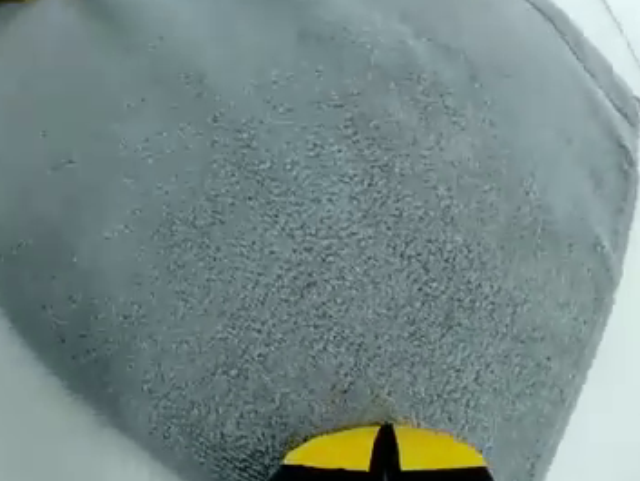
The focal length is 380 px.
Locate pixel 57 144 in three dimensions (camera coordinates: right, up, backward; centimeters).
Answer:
(-9.4, 3.4, -10.9)

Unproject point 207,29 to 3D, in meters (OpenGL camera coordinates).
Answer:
(-0.047, 0.083, -0.131)

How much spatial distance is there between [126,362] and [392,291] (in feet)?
0.294

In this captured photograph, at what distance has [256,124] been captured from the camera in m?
0.128

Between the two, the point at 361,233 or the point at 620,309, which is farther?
the point at 620,309

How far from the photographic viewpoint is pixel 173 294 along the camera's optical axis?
0.358 ft

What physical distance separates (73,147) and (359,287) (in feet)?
0.364

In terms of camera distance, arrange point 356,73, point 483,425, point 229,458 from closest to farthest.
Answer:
1. point 229,458
2. point 483,425
3. point 356,73

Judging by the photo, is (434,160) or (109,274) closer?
(109,274)

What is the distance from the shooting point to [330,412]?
11.2 centimetres

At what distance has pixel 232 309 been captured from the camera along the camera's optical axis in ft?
0.369

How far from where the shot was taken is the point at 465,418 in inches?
4.78

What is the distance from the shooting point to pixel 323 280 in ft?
0.397

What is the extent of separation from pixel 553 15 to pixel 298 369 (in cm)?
29.1

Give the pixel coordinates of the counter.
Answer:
(8, 452)

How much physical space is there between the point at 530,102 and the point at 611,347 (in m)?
0.139

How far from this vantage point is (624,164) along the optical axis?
0.186m

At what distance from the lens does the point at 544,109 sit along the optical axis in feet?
0.560
